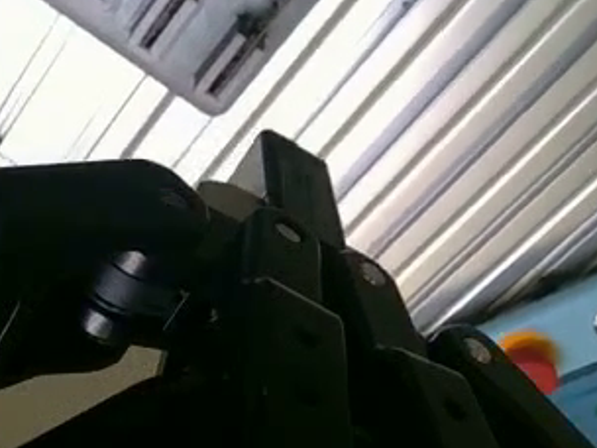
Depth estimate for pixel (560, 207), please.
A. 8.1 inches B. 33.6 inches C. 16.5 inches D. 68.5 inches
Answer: C.
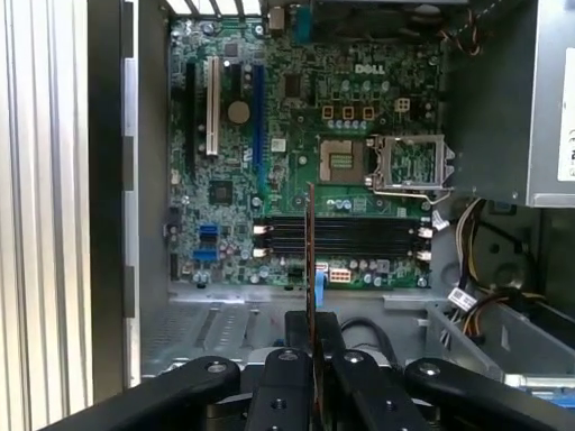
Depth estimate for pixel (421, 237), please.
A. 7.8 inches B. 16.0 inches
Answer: B.
